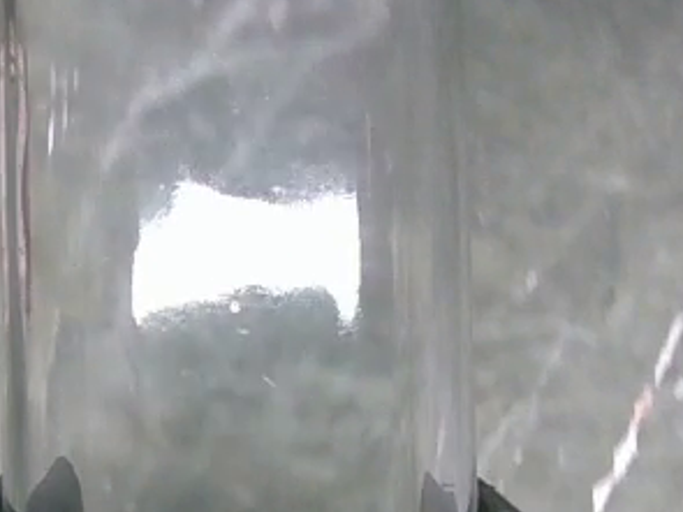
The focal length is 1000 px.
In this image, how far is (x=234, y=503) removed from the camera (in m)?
0.103

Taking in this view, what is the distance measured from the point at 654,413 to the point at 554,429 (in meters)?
0.031

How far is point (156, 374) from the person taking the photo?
0.104 metres

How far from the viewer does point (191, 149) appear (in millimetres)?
109

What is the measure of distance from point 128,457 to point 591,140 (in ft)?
0.641

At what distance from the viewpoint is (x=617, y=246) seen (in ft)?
0.910

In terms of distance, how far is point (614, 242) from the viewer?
0.909ft

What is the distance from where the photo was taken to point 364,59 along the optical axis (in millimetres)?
114

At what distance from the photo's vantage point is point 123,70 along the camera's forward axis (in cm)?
11.0

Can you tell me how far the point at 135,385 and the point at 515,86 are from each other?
180mm

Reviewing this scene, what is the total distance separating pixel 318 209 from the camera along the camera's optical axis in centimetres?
11.0

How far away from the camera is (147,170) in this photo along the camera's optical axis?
0.108m

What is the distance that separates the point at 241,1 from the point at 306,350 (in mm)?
39

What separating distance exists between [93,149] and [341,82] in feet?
0.092

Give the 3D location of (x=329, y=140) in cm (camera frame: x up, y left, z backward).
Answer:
(1.2, 0.1, -11.2)

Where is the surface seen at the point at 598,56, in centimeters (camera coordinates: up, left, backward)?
(5.0, -6.6, -26.6)

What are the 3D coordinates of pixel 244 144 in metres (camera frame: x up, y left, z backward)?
(0.012, 0.011, -0.110)
